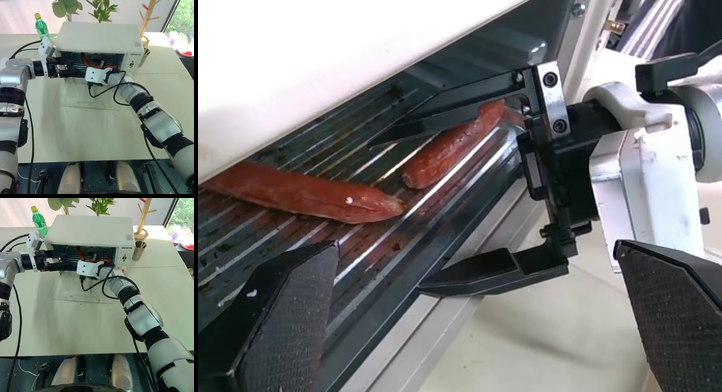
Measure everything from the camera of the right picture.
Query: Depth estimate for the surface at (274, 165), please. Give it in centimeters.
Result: roughly 23.0 cm
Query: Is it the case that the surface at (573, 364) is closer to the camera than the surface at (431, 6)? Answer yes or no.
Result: no
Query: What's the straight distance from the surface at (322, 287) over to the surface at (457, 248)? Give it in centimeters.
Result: roughly 14.8 cm
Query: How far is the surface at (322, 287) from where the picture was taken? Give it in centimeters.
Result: roughly 8.9 cm
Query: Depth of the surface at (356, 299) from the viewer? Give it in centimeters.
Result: roughly 19.6 cm
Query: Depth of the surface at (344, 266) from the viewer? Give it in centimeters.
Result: roughly 20.5 cm
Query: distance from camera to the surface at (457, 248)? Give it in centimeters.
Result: roughly 23.3 cm
